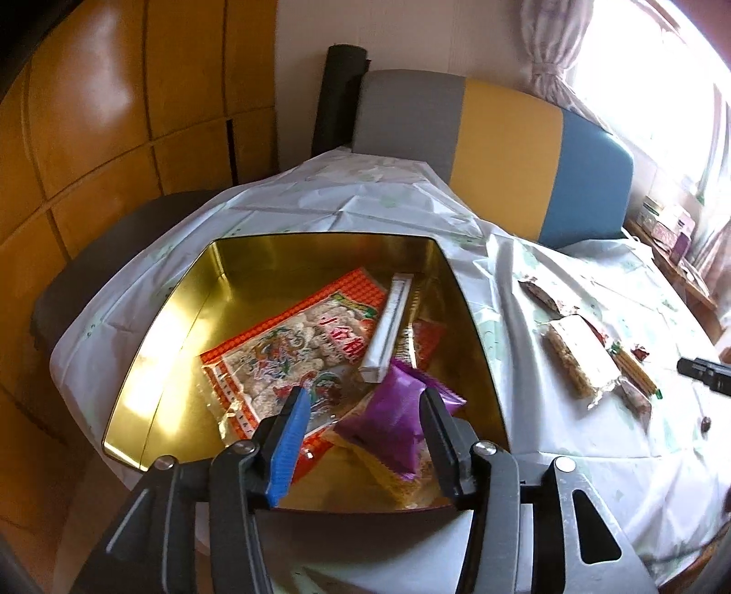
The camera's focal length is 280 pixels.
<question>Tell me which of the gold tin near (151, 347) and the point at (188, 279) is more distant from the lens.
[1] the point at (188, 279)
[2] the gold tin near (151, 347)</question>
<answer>[1] the point at (188, 279)</answer>
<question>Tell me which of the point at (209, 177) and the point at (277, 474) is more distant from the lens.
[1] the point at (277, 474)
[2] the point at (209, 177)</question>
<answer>[2] the point at (209, 177)</answer>
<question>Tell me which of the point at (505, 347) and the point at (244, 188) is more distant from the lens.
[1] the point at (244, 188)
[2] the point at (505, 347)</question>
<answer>[1] the point at (244, 188)</answer>
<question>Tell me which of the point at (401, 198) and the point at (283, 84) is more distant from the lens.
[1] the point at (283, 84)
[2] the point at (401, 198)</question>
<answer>[1] the point at (283, 84)</answer>
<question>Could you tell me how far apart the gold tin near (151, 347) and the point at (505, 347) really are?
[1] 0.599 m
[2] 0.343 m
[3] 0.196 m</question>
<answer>[2] 0.343 m</answer>
